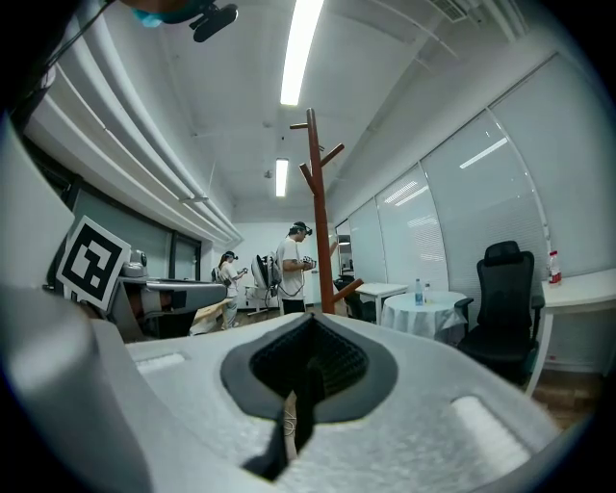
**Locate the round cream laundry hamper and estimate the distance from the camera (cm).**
Not in the image

**Estimate the distance from the camera to the rack pole. Use cm.**
39

